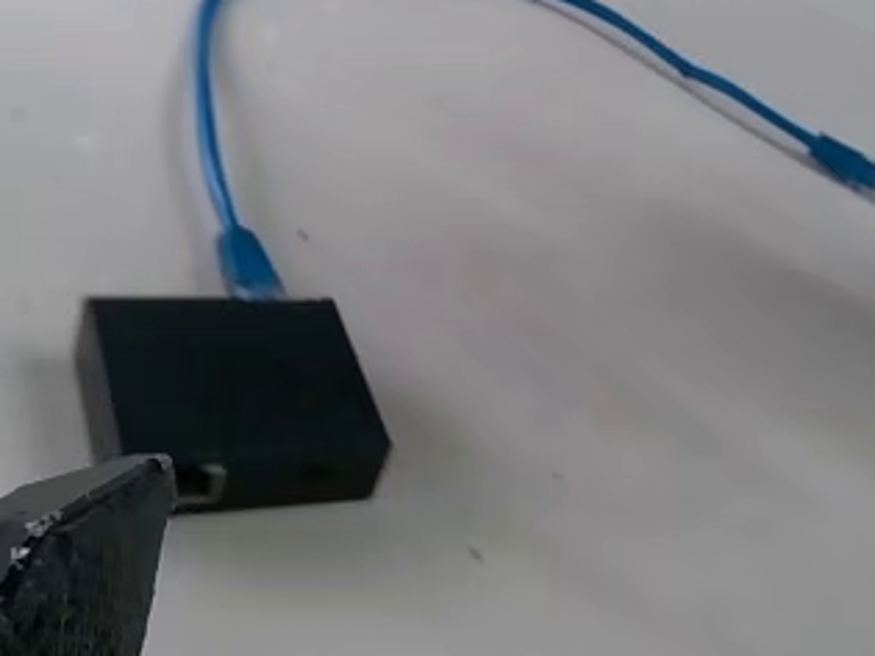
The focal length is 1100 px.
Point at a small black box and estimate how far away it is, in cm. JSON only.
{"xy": [251, 390], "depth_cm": 20.8}
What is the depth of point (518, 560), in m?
0.215
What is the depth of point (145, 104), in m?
0.277
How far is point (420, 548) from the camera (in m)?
0.209
